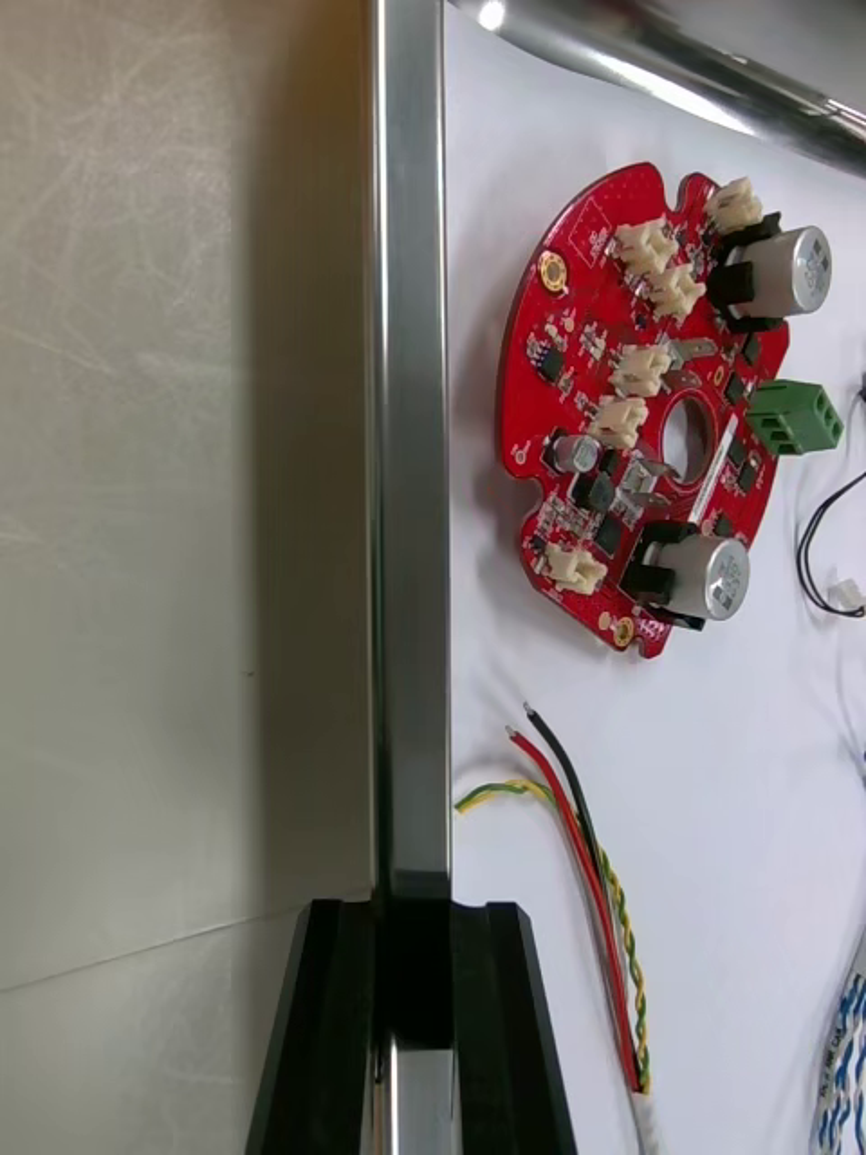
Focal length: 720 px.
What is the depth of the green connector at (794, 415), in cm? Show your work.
True span: about 1.7 cm
Edges: (794, 381), (794, 453)
Span in pixels = 453 - 381 = 72 px
Distance from the camera = focal length * true span / span in pixels = 720 * 1.7 / 72 = 17.0 cm
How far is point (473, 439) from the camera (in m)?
0.139
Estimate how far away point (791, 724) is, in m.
0.186
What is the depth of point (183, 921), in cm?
11.8
